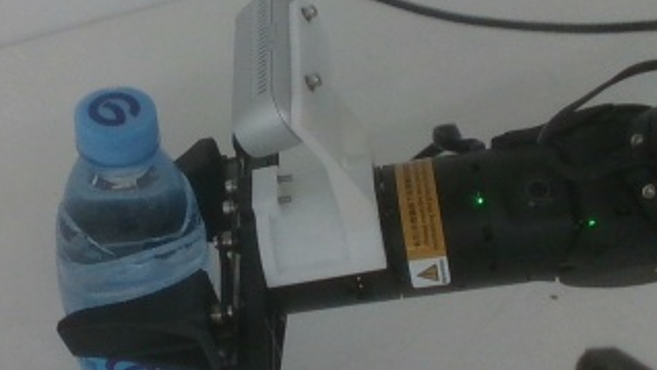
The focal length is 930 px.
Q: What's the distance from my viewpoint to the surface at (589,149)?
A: About 13.7 in.
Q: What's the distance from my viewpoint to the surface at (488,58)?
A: About 26.6 in.
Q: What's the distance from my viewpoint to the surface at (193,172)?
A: About 14.2 in.
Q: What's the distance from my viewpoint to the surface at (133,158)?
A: About 13.2 in.
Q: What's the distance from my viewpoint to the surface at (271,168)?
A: About 13.2 in.
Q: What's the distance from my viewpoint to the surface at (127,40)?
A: About 25.4 in.
